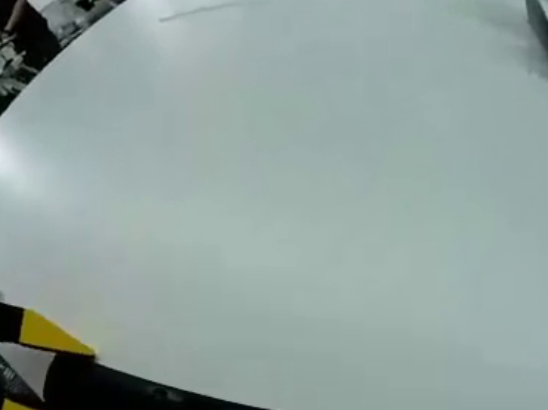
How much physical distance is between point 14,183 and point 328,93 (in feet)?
1.290

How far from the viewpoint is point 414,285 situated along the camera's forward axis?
0.147 meters

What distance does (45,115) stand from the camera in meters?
0.410

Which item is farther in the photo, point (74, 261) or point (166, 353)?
point (74, 261)

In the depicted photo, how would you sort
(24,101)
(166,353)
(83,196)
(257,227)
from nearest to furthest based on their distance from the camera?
1. (166,353)
2. (257,227)
3. (83,196)
4. (24,101)

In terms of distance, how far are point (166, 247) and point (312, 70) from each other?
20.6 cm

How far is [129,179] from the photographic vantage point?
0.787 ft

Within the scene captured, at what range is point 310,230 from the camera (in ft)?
0.580

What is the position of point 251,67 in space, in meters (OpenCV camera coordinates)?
(-0.015, -0.142, 0.298)

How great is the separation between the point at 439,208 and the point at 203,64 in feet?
0.937

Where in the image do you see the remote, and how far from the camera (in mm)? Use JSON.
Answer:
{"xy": [170, 404], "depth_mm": 120}

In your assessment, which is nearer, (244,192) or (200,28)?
(244,192)

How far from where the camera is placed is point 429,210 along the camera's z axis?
170 millimetres

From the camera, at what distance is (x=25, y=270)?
210 millimetres

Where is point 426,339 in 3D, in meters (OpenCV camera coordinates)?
(0.078, 0.059, 0.130)

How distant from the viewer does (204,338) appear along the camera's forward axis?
0.150m

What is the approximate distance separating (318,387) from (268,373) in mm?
26

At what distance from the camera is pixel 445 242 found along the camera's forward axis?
0.514 ft
